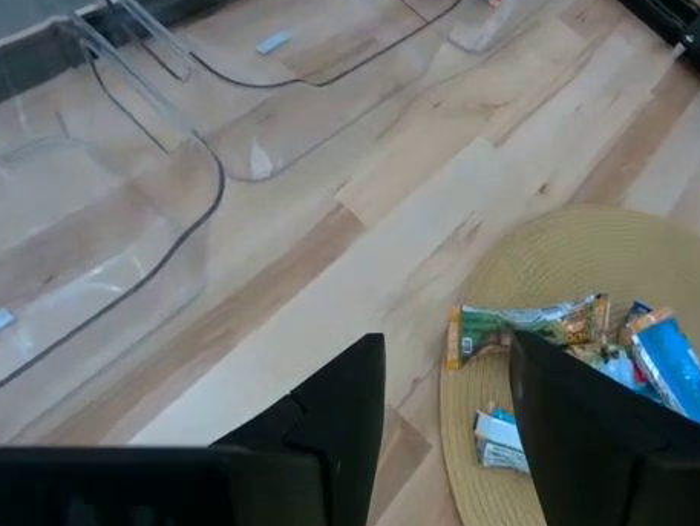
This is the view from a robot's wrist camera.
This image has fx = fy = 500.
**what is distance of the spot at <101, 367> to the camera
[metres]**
0.295m

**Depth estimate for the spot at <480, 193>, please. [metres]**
0.403m

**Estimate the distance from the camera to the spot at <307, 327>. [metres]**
0.328m

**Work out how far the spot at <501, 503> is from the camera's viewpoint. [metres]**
0.300m

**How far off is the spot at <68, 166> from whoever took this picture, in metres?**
0.343m

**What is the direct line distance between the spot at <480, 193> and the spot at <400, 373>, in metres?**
0.169m

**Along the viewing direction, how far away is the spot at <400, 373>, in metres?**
0.326m

